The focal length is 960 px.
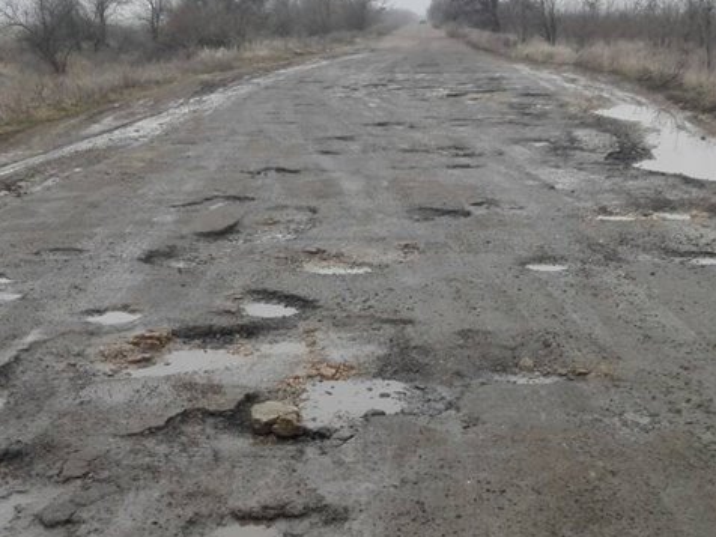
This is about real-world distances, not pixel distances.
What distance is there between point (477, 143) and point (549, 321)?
709 cm

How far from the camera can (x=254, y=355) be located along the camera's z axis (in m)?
5.17

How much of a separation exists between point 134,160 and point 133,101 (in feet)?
26.3

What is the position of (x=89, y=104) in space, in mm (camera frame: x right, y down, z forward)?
(-5190, -3150, 18757)

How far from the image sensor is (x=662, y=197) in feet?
29.6

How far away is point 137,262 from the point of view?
23.0ft

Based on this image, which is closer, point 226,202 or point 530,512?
point 530,512

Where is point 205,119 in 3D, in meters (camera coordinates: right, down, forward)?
(-2.40, -2.32, 15.23)

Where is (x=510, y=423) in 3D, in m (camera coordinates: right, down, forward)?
(0.69, 0.70, 4.30)

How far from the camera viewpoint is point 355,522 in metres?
3.49

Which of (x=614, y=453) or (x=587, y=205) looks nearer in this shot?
(x=614, y=453)

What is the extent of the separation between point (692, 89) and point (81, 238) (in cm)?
1388

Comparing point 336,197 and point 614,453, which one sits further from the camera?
point 336,197

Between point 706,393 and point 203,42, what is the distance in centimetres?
3860

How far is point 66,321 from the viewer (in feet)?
18.9

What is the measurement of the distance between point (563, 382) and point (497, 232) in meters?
3.13

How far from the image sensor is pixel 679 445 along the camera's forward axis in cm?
405

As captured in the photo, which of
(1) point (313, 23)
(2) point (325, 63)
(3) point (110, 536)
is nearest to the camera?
(3) point (110, 536)

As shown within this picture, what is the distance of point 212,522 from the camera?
352 centimetres

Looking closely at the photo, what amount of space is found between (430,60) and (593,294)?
25.6m

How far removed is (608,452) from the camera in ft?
13.2

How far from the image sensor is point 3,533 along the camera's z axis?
3.47 meters

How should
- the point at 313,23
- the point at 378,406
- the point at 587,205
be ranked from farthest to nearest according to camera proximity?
the point at 313,23 > the point at 587,205 > the point at 378,406
